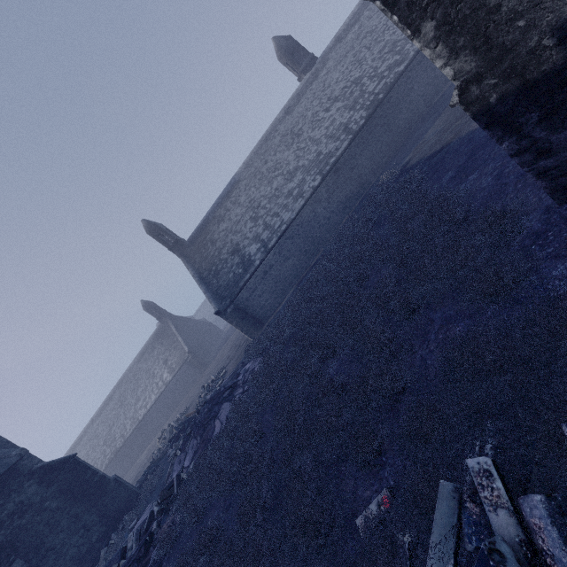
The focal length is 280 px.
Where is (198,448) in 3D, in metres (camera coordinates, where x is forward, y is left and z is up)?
(12.55, 3.79, -7.32)

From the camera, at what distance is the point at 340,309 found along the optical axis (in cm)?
754

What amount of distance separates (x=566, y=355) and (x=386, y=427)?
2503 mm

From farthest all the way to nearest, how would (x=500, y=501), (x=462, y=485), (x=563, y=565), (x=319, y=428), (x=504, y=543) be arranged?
1. (x=319, y=428)
2. (x=462, y=485)
3. (x=500, y=501)
4. (x=504, y=543)
5. (x=563, y=565)

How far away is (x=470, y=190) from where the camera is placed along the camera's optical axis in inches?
254

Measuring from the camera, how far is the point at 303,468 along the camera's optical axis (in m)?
4.92

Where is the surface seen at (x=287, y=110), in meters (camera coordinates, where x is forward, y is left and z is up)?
(24.12, -0.34, 14.74)

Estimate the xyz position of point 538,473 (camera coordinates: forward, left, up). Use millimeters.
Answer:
(2143, -1925, -1436)

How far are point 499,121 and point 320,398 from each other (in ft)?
17.2

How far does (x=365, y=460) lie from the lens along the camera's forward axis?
4207 mm

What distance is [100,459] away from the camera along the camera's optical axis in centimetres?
3912

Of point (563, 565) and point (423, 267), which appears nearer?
point (563, 565)

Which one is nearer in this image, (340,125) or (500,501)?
(500,501)

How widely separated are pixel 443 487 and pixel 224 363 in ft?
78.0

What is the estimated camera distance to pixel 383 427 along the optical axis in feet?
14.3

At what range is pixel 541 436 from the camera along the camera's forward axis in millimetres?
2318

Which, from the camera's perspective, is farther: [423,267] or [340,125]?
[340,125]

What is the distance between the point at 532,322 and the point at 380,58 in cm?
2362

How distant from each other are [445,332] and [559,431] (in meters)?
2.43

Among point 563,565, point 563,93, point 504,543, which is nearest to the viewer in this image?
point 563,565

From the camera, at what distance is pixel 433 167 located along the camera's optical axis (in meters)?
10.2

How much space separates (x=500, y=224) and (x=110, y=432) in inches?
1976

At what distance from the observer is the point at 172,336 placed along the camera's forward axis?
39688 mm
